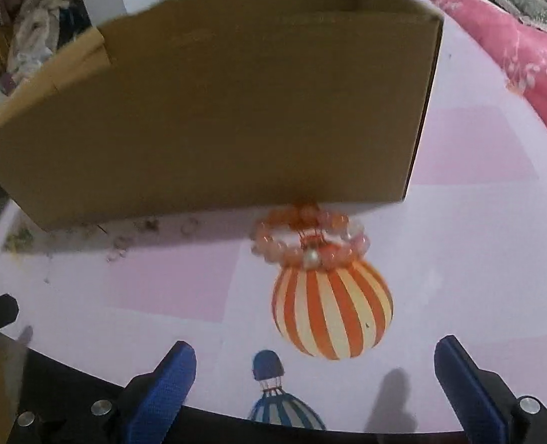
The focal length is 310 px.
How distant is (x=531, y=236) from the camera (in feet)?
0.44

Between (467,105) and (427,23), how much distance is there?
0.570ft

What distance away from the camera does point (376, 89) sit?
11.7 centimetres

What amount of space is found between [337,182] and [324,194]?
0.040ft

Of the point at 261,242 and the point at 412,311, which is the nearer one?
the point at 412,311

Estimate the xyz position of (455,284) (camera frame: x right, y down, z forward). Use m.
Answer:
(0.093, 0.030, 0.136)

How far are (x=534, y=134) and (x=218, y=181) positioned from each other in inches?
9.87

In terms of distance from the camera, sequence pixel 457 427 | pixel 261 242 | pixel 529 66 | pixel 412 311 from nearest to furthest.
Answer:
pixel 457 427
pixel 412 311
pixel 261 242
pixel 529 66

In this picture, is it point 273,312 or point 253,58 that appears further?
point 273,312

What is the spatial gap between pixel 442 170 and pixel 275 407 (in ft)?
0.58

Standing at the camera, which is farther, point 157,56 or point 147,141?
point 147,141

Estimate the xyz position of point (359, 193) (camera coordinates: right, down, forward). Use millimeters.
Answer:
(50, -17, 174)

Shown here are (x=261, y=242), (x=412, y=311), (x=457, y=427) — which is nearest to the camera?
(x=457, y=427)

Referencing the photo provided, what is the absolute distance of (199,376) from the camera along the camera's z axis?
0.448 feet

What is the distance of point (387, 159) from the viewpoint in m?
0.15

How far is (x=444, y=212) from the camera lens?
16.4cm

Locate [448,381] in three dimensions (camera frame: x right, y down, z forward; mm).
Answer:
(60, 55, 84)

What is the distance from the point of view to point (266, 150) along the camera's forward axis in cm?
15.2

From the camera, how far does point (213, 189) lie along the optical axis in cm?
18.1

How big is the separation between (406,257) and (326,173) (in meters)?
0.06

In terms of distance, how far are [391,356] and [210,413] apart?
91mm

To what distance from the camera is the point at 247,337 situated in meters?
0.14

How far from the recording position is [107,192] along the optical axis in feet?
0.60
